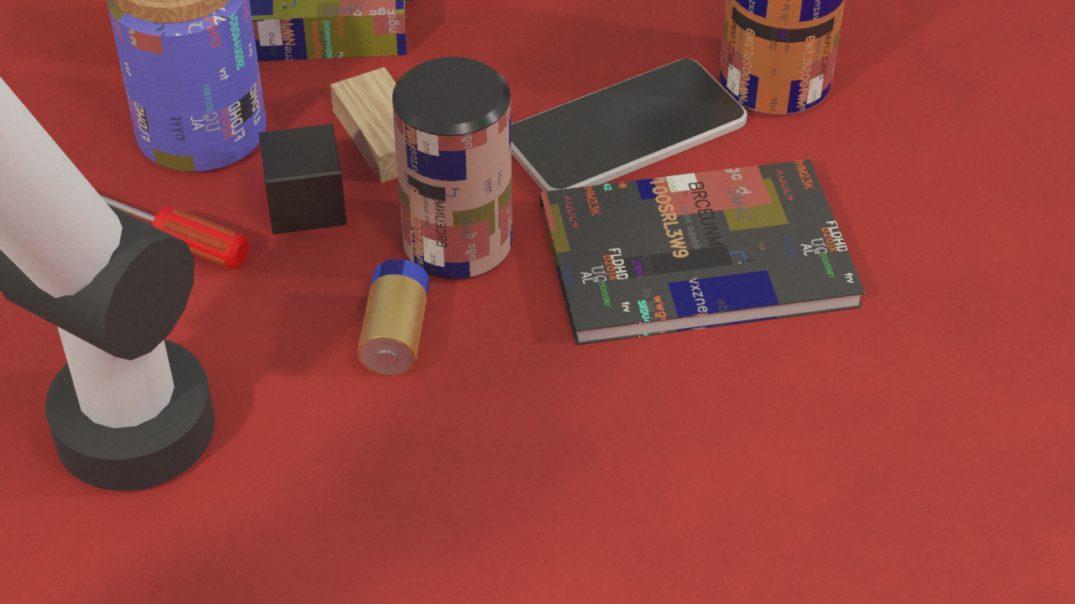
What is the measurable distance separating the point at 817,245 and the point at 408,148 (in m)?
0.254

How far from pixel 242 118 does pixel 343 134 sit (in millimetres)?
72

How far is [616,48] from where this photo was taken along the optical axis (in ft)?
4.037

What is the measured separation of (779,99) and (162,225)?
39.6 centimetres

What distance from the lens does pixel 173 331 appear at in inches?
41.51

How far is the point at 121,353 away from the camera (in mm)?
894

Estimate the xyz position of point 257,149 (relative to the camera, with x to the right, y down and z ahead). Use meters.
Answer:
(-0.178, -0.097, 1.161)

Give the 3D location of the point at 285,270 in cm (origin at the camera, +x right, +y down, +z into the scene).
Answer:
(-15.0, -1.9, 108.8)

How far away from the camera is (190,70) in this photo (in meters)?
1.080

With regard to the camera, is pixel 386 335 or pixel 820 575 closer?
pixel 820 575

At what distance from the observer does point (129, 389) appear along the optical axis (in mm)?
941

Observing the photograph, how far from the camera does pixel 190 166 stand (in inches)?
44.69

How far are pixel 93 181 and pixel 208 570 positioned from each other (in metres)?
0.311

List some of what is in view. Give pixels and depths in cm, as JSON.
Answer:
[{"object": "book", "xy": [698, 252], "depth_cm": 108.1}, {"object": "battery", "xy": [393, 317], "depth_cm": 101.8}]

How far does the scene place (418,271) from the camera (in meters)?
1.048

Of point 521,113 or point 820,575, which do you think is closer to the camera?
point 820,575

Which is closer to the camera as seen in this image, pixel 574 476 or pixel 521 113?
pixel 574 476

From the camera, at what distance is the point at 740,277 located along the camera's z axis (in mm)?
1067
